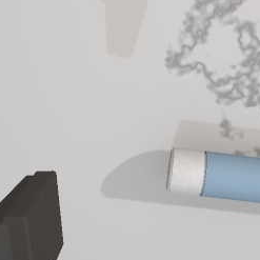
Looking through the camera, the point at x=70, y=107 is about 18 centimetres away.
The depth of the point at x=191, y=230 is 19 centimetres.
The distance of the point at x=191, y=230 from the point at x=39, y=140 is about 8 centimetres.
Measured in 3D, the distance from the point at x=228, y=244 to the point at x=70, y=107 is 10 centimetres.
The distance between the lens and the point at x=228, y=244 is 20 centimetres.
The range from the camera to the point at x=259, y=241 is 19 centimetres.
